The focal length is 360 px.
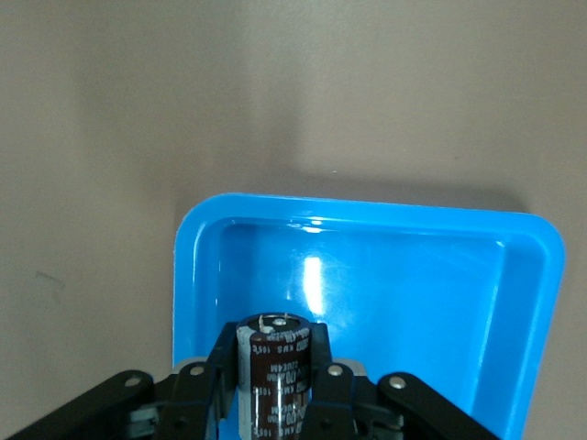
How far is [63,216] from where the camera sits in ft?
0.77

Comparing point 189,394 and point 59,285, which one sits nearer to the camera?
point 189,394

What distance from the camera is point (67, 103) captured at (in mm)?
221

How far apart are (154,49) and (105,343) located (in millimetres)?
203

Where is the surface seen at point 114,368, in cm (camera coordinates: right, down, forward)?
(-13.3, 10.6, 25.8)

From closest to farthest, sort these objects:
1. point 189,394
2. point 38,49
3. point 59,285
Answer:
point 189,394 < point 38,49 < point 59,285

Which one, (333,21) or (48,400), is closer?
(333,21)

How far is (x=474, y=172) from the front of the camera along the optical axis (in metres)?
0.26

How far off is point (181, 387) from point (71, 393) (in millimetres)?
210

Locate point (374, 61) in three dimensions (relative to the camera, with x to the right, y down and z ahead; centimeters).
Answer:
(5.2, -10.8, 23.6)

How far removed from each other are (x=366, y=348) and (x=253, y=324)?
16.0 cm

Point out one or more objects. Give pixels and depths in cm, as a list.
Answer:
- dark brown electrolytic capacitor [276,368]: 12.9 cm

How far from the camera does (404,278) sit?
0.873ft

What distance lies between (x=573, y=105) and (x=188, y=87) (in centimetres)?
27.2

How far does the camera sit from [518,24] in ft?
0.79

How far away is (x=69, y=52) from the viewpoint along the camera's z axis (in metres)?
0.21

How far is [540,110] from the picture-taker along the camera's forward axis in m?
0.25

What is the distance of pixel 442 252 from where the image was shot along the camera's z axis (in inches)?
10.45
